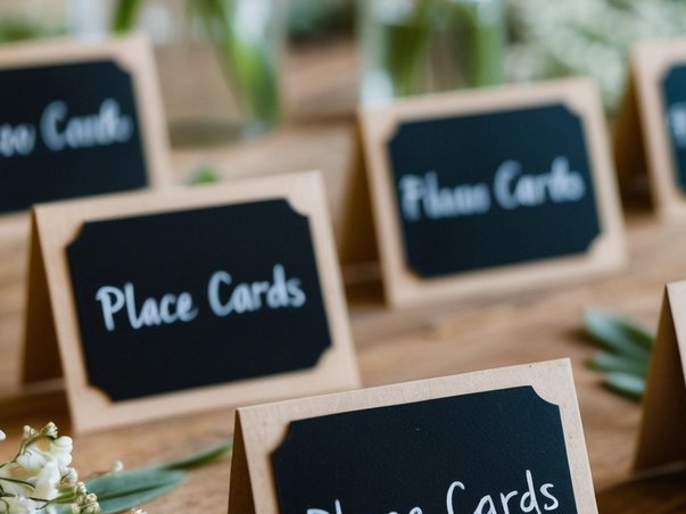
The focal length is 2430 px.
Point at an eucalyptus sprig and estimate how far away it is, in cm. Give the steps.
Position in the image: (620, 351)
Endpoints: (597, 308), (642, 397)
Size in the image = sqrt((642 - 597)^2 + (397 - 308)^2) = 100 px
Actual size ≈ 3.1 cm
Distance from the camera = focal length * actual size / size in the image = 2430 * 3.1 / 100 = 75.3 cm
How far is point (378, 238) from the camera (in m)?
0.804
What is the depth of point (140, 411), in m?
0.734
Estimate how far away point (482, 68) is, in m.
0.910
